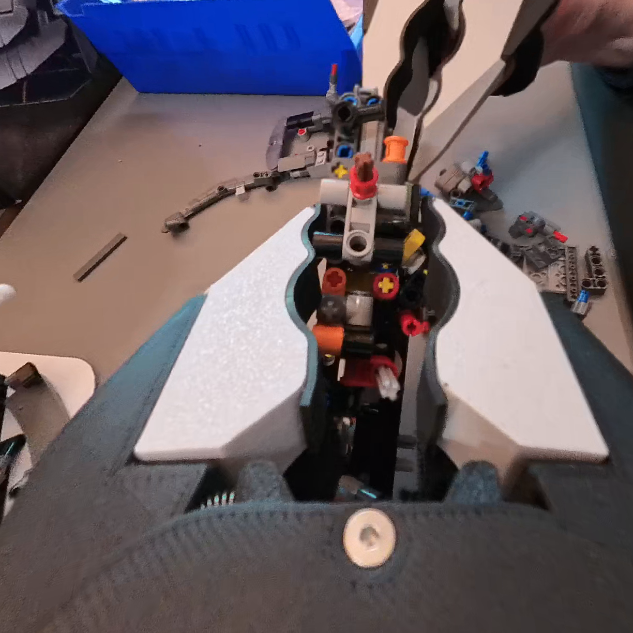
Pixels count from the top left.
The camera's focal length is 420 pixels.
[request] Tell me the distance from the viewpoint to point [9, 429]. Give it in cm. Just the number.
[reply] 30.6
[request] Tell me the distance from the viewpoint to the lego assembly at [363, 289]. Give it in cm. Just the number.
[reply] 11.7
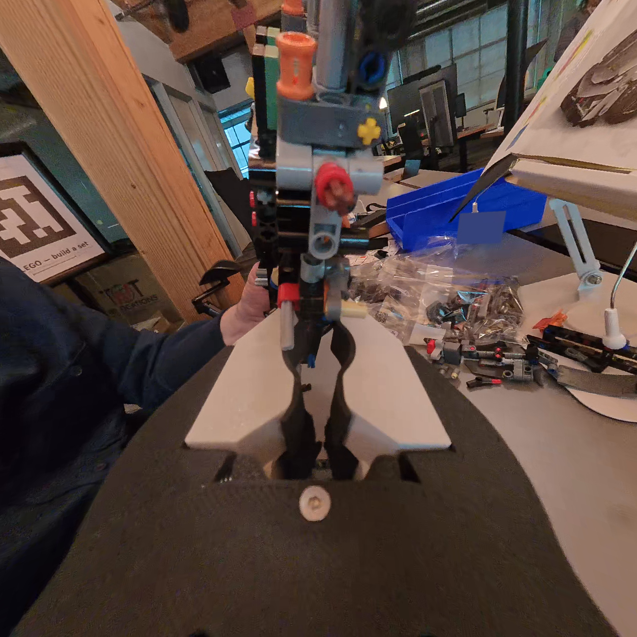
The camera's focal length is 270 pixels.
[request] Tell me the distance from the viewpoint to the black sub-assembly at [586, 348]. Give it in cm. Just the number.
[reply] 27.1
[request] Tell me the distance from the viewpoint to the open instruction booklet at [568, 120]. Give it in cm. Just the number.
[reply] 24.7
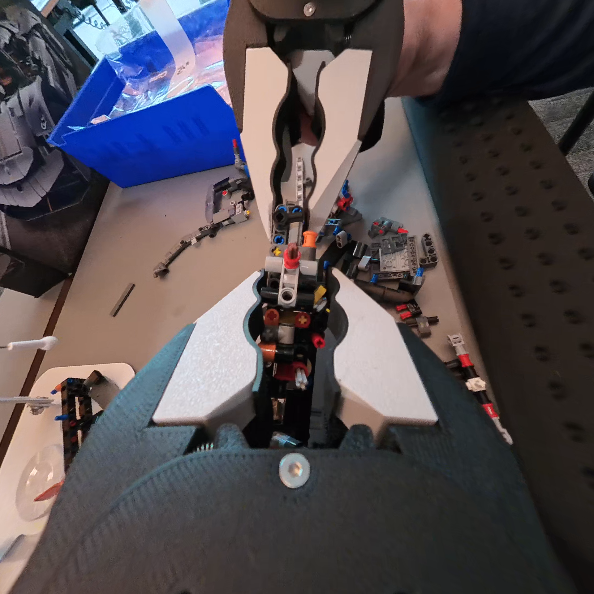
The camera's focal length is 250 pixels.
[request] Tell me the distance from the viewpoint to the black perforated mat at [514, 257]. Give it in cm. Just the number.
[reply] 18.3
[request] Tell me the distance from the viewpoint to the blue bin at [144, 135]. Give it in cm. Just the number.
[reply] 32.6
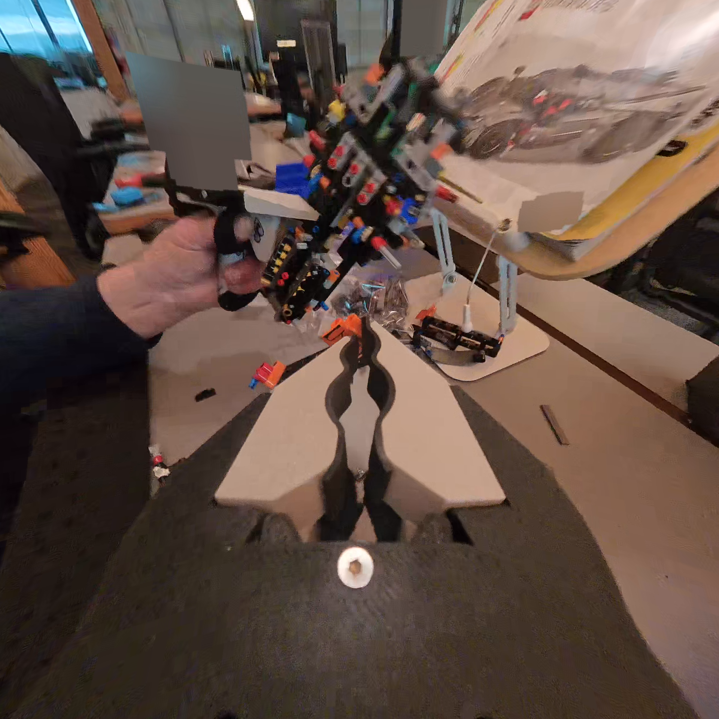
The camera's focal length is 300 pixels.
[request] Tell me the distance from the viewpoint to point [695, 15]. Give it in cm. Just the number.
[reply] 20.7
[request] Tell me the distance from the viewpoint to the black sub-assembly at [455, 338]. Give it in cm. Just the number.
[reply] 39.8
